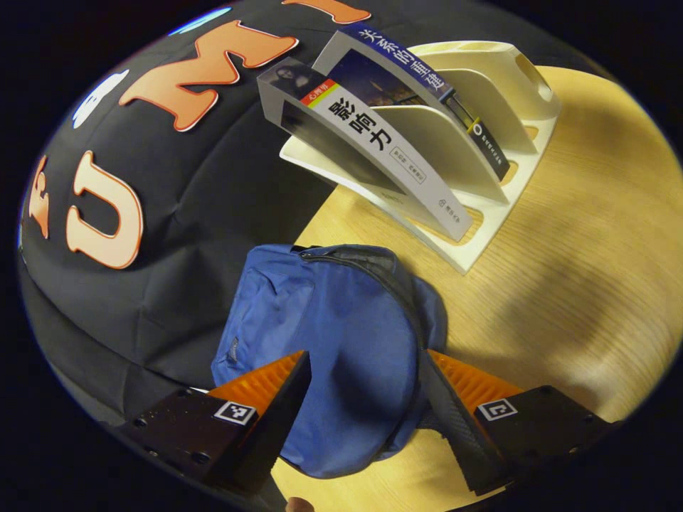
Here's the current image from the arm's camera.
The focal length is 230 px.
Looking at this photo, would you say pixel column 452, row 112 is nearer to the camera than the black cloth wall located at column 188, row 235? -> Yes.
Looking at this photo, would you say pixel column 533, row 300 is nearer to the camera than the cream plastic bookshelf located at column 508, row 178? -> Yes.
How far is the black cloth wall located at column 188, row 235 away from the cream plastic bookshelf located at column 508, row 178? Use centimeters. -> 64.1 centimeters.
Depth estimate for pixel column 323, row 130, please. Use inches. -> 6.2 inches.
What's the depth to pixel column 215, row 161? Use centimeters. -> 42.2 centimeters.
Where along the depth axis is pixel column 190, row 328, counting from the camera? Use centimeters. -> 58.9 centimeters.
